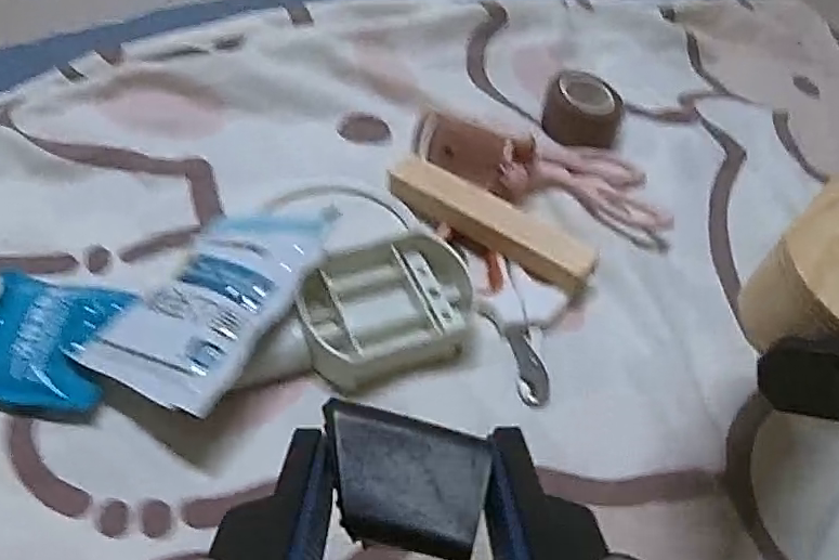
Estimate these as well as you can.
<question>Determine which object is narrower in real life: the tape roll seen at (582, 109) or the small dark blue block seen at (409, 478).</question>
<answer>small dark blue block</answer>
<question>Would the tape roll seen at (582, 109) need to be nudged right or left to be horizontally centred in the image?</question>
<answer>left</answer>
<question>To bring the small dark blue block seen at (409, 478) to the tape roll seen at (582, 109), is the motion to the right or to the left in the image?</question>
<answer>right</answer>
<question>Tell me: is the small dark blue block seen at (409, 478) closer to or farther from the camera than the wooden stick seen at (496, 234)?</question>
<answer>closer</answer>
